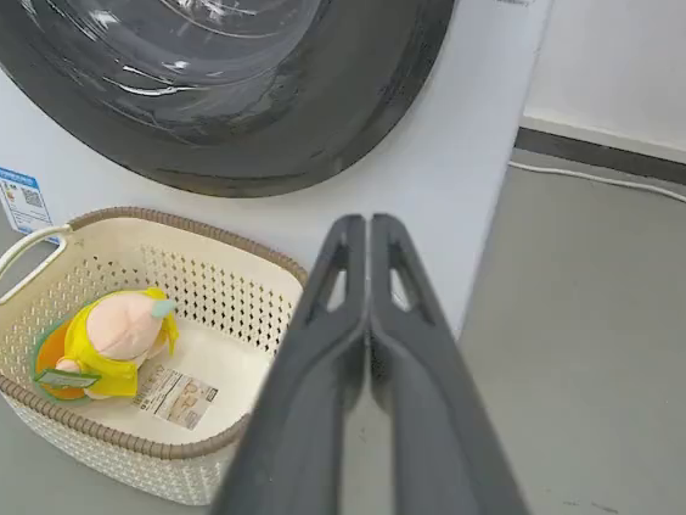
Looking at this photo, what's the depth of the spot at pixel (521, 37)? Roughly is fine.

About 16 inches.

For this image, determine the depth of the spot at pixel (192, 304). Roughly is fine.

Somewhere near 28 inches.

I'm wondering how far the spot at pixel (106, 480) is from the spot at pixel (611, 470). Roughly is fine.

Around 20 inches.

Answer this for the image: the spot at pixel (175, 287) closer to the camera than the spot at pixel (106, 480)? True or false?

false

Depth estimate for the spot at pixel (611, 470), please. Roughly is fine.

I'd say 25 inches.

What distance separates the spot at pixel (162, 397) from the camera? Roughly is fine.

I'd estimate 26 inches.

